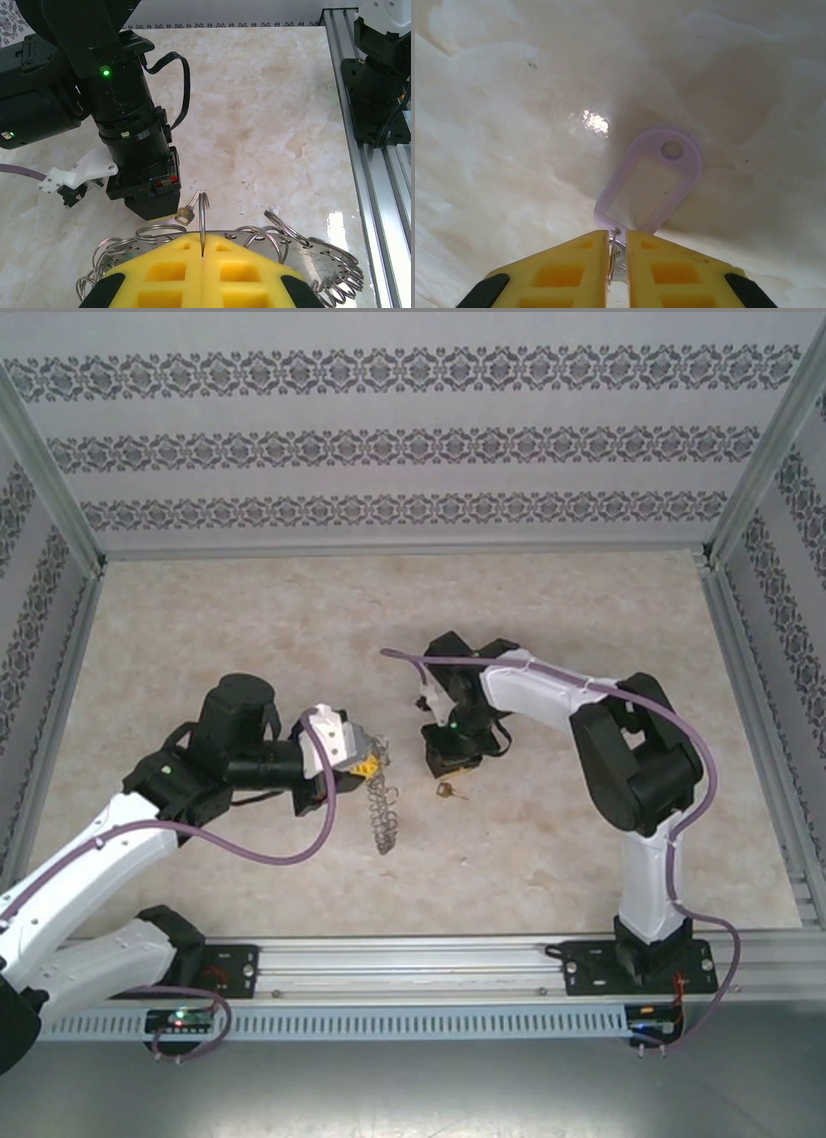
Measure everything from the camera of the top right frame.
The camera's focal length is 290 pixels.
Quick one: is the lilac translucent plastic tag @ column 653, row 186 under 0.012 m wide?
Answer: No.
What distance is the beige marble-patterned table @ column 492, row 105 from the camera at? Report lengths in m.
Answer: 0.10 m.
